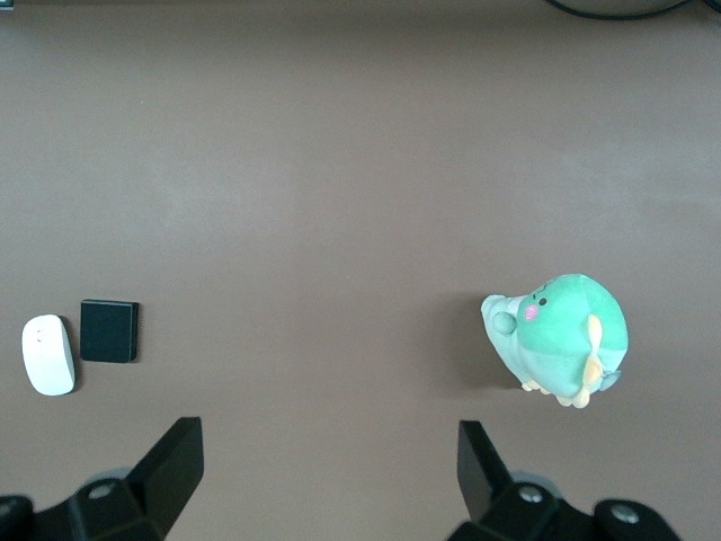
(1) Between the surface at (544, 293) and the surface at (389, 502), which is at greater depth?
Solution: Of the surface at (544, 293) and the surface at (389, 502), the more remote from the camera is the surface at (389, 502).
(2) How far back from the lens is the surface at (32, 490) (millimetres)?
Solution: Measured from the camera, the surface at (32, 490) is 626 mm away.
(3) If I'm looking through this camera, how far away is the surface at (265, 44) (millimetres)?
Solution: From the viewpoint of this photo, the surface at (265, 44) is 588 mm away.
(4) Distance from the surface at (32, 490) to the surface at (394, 133) (millimetres)?
Solution: From the surface at (394, 133) to the surface at (32, 490) it is 725 mm.
(5) At what distance from the camera does the surface at (394, 133) appear (millimetres)?
Solution: The camera sees the surface at (394, 133) at a depth of 587 mm.
